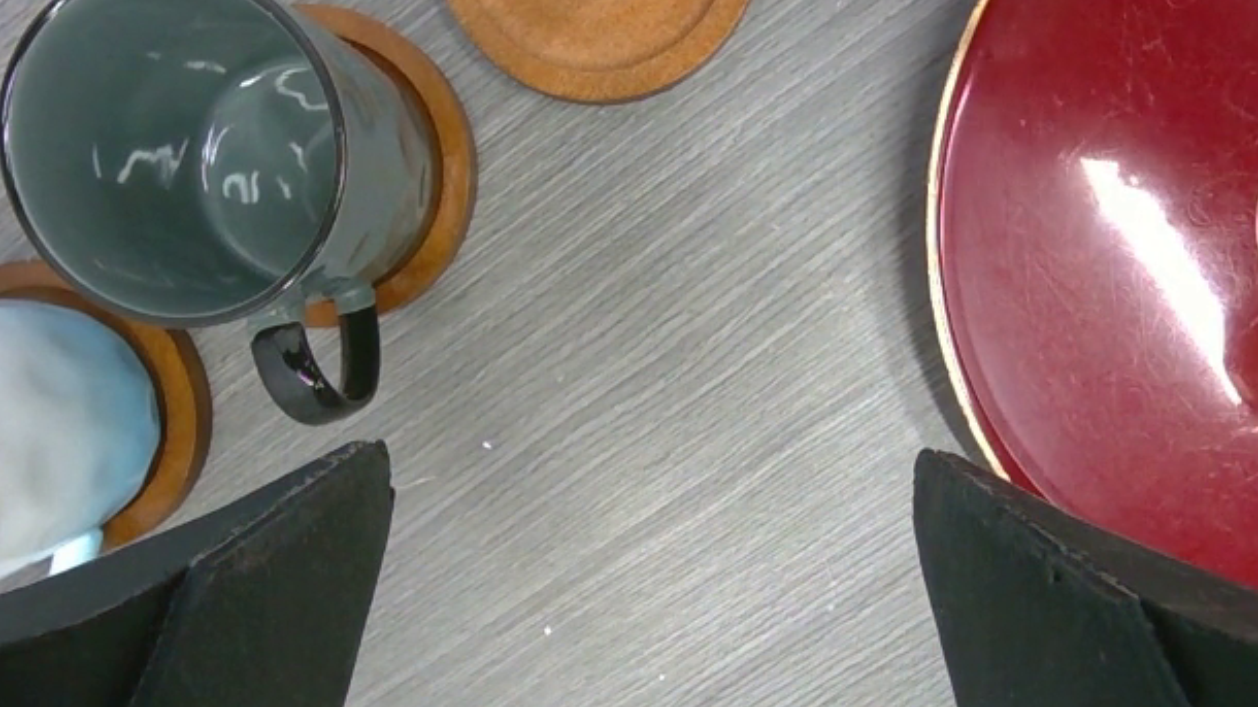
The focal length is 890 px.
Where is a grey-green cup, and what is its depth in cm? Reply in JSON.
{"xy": [217, 153], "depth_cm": 29.5}
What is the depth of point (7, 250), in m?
0.323
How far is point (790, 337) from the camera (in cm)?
31.3
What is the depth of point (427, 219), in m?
0.300
